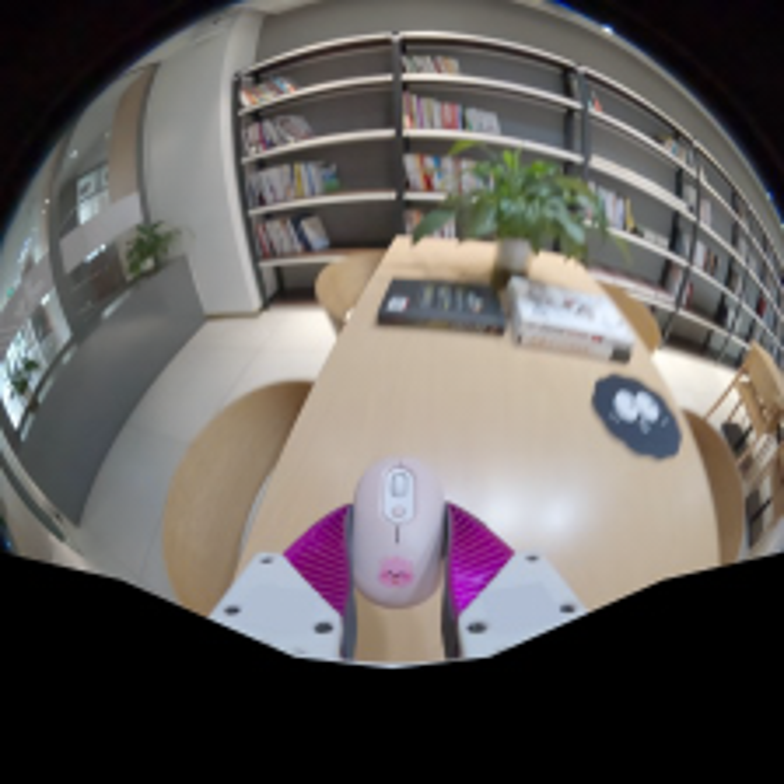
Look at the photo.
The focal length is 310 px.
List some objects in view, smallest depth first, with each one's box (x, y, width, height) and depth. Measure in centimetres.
1. black round coaster: [592, 374, 90, 84], 39.9 cm
2. wooden chair: [164, 382, 148, 234], 43.3 cm
3. green potted plant: [413, 140, 196, 150], 48.5 cm
4. white book: [508, 276, 126, 84], 52.2 cm
5. black book: [378, 280, 130, 56], 60.0 cm
6. wooden chair: [602, 284, 60, 70], 72.4 cm
7. wooden chair: [315, 248, 70, 84], 92.7 cm
8. white book: [301, 217, 28, 35], 190.3 cm

